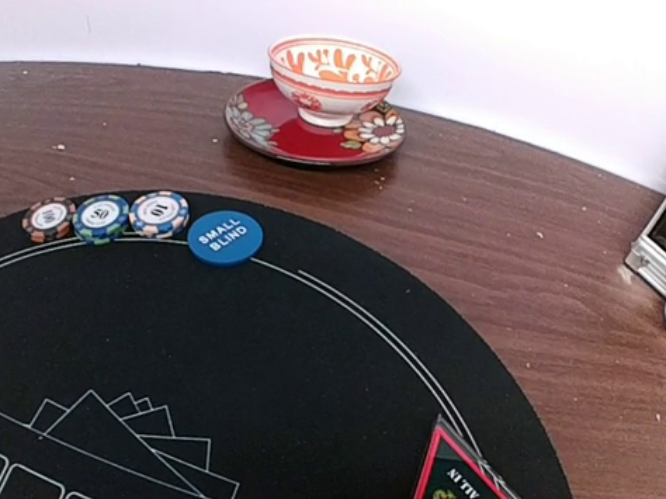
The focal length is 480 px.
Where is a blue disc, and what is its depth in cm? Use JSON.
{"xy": [225, 236], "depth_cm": 29.7}
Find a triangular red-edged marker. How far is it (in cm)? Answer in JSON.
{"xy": [460, 492], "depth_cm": 21.6}
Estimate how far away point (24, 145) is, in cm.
34.5
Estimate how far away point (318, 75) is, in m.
0.41
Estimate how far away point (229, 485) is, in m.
0.21
